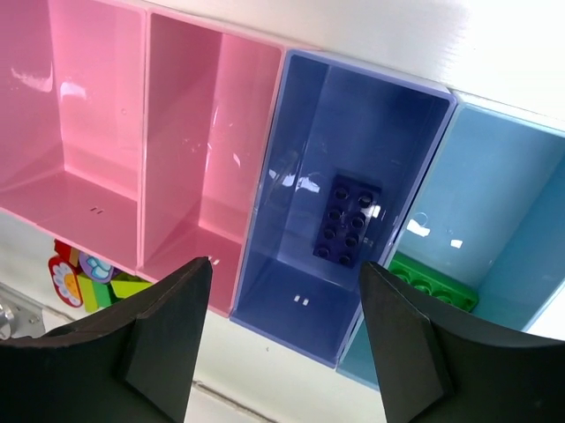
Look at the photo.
Would you agree or disagree that, from the camera's view, the green brick located at 426,279 is not on the gripper's left?
Answer: Agree
To nudge the green brick located at 426,279 with the gripper, which way should the gripper head, left or right, from the camera's view?
Answer: Right
Laying a cloth over one half of the frame, left or right, which half leaves the part of the narrow pink bin located at 73,53 uncovered?
Answer: Right
